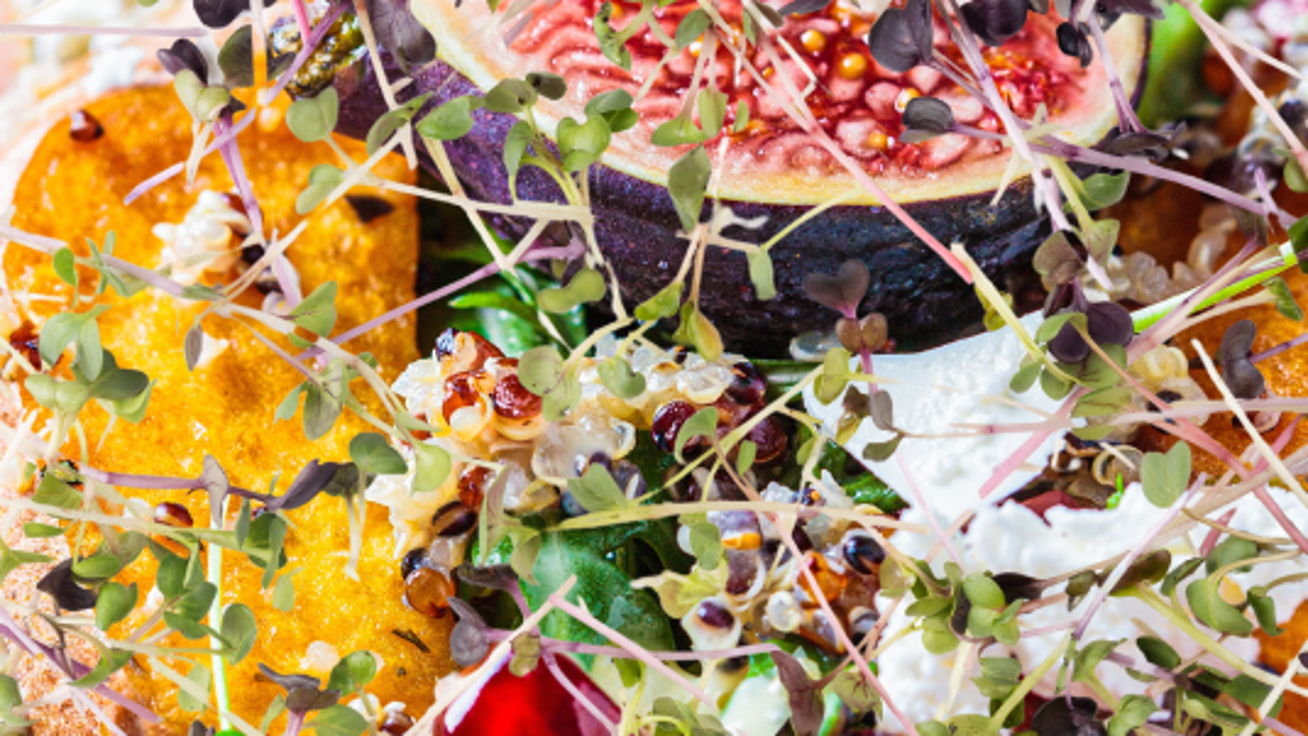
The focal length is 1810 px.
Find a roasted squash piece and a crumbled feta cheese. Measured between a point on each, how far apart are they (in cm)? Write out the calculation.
Roasted squash piece: pixel (216, 419), depth ≈ 9.7 cm
Crumbled feta cheese: pixel (954, 424), depth ≈ 8.9 cm
Offset in the image plane ≈ 3.8 cm
Depth offset = 9.7 - 8.9 = 0.8 cm
Distance = √(offset in the image plane² + depth offset²) = √(3.8² + 0.8²) = 3.9 cm
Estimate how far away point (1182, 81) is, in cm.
10.1
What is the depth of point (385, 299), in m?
0.101
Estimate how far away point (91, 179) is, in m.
0.100
